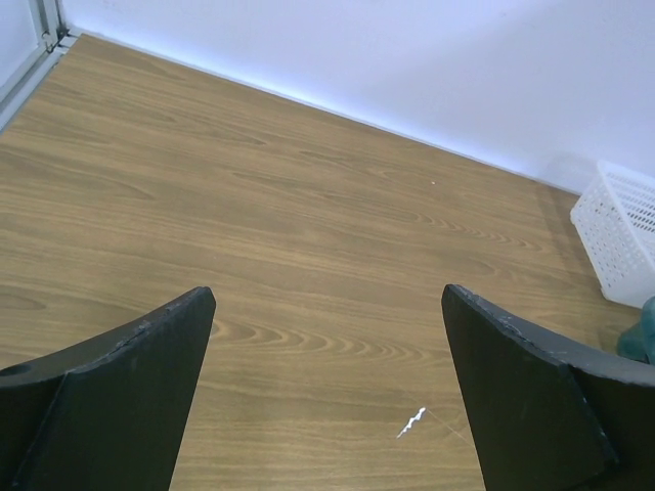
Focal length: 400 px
In camera coordinates, pixel column 372, row 350 has a depth of 17 in.
From the lens, pixel column 153, row 107 is about 21 in away.
When pixel column 284, row 28 and pixel column 25, row 154 are compared by camera distance, the farther is pixel column 284, row 28.
Measured from the camera, pixel column 592, row 134 is 28 in away.
The offset in depth of pixel column 523, row 75 relative to pixel column 385, row 356 is 8 in.
